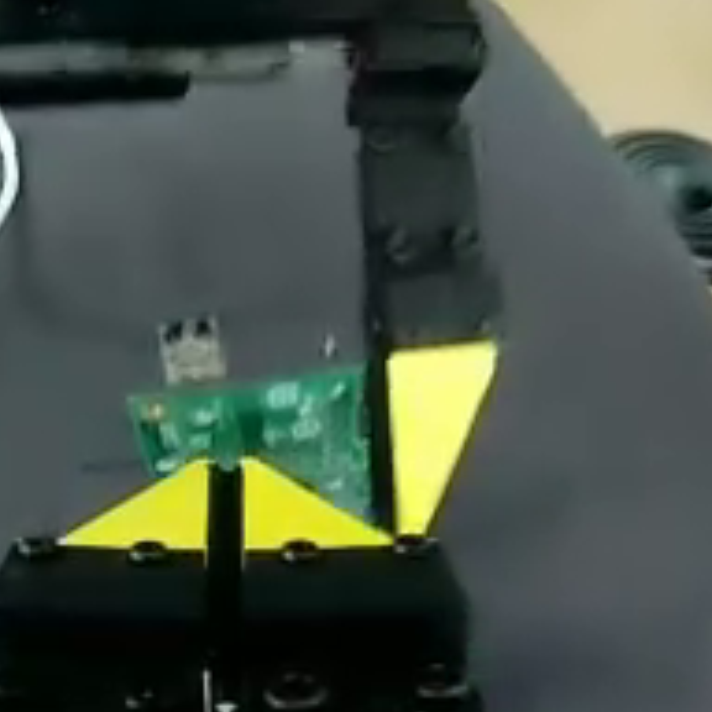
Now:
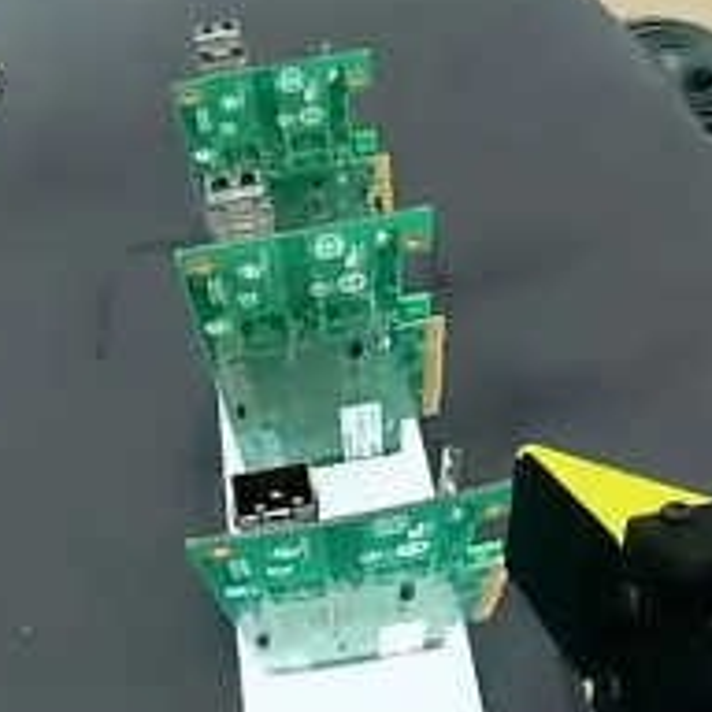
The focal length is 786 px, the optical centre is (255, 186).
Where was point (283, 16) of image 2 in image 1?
[266, 167]
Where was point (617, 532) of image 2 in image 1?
on the gripper
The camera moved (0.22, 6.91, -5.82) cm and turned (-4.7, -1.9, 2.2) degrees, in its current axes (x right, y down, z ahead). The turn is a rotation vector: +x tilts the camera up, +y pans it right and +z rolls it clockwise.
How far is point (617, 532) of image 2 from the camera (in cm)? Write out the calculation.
In image 1: it moves with the camera, so can't triangulate
Depth by eye: about 7.5 cm
